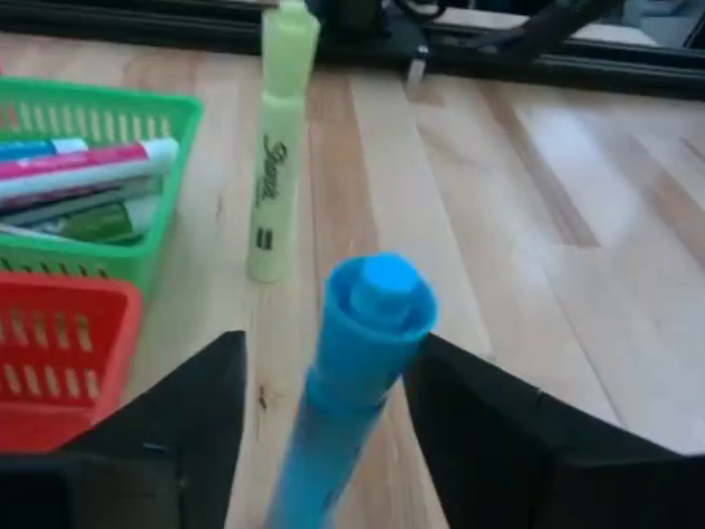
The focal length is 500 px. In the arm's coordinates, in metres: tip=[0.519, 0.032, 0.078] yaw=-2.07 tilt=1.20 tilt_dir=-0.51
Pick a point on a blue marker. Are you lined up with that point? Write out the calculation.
Blue marker: pixel (365, 348)
Spot straight below the gripper: (304, 518)
Error right in the image ≈ 0.002 m
Error up in the image ≈ -0.018 m (as if seen from straight overhead; perspective puts the point's pixel above the landing spot)
Image right, in the arm's axes = (cos(yaw), sin(yaw)) = (cos(-2.07), sin(-2.07)) = (-0.479, -0.878)
Image up, in the arm's axes = (-sin(yaw), cos(yaw)) = (0.878, -0.479)
Move = error right * image right + error up * image up = 0.002 * (-0.479, -0.878) + (-0.018) * (0.878, -0.479) = (-0.017, 0.007) m
Goal = tip + move = (0.519, 0.032) + (-0.017, 0.007) = (0.502, 0.039) m
Distance to move = sqrt((-0.017)^2 + 0.007^2) = 0.018 m
Lined up (within 0.02 m)? 0.018 < 0.02, so yes
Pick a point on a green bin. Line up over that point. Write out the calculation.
Green bin: pixel (19, 248)
Spot straight below the gripper: (304, 518)
Error right in the image ≈ -0.096 m
Error up in the image ≈ 0.057 m
Image right, in the arm's axes = (cos(yaw), sin(yaw)) = (cos(-2.07), sin(-2.07)) = (-0.479, -0.878)
Image up, in the arm's axes = (-sin(yaw), cos(yaw)) = (0.878, -0.479)
Move = error right * image right + error up * image up = -0.096 * (-0.479, -0.878) + 0.057 * (0.878, -0.479) = (0.096, 0.057) m
Goal = tip + move = (0.519, 0.032) + (0.096, 0.057) = (0.615, 0.089) m
Distance to move = sqrt(0.096^2 + 0.057^2) = 0.112 m
Lined up to begin with (within 0.02 m)? 0.112 >= 0.02, so no
